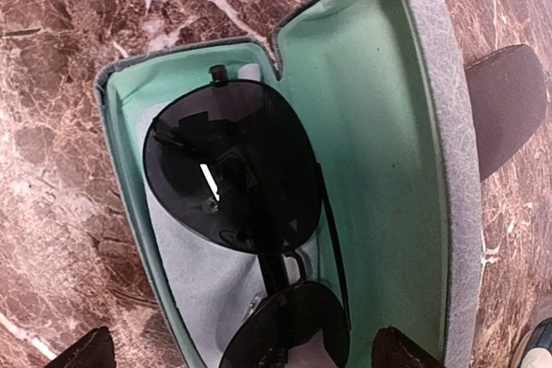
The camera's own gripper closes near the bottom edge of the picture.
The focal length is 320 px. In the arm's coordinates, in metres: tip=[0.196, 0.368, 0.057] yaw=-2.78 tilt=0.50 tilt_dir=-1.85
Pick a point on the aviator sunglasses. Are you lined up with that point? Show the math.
Aviator sunglasses: at (252, 242)
Spot straight below the gripper: (219, 311)
Error right in the picture ≈ 0.007 m
Error up in the picture ≈ 0.033 m
Picture right, in the arm's axes = (cos(yaw), sin(yaw)) = (cos(-2.78), sin(-2.78)) = (-0.935, -0.354)
Picture up, in the arm's axes = (-sin(yaw), cos(yaw)) = (0.354, -0.935)
Move = error right × picture right + error up × picture up = 0.007 × (-0.935, -0.354) + 0.033 × (0.354, -0.935) = (0.005, -0.033) m
Goal = tip + move = (0.196, 0.368) + (0.005, -0.033) = (0.201, 0.335) m
Length of the move = √(0.005² + (-0.033)²) = 0.033 m
Lined up (within 0.02 m)? 0.033 ≥ 0.02, so no
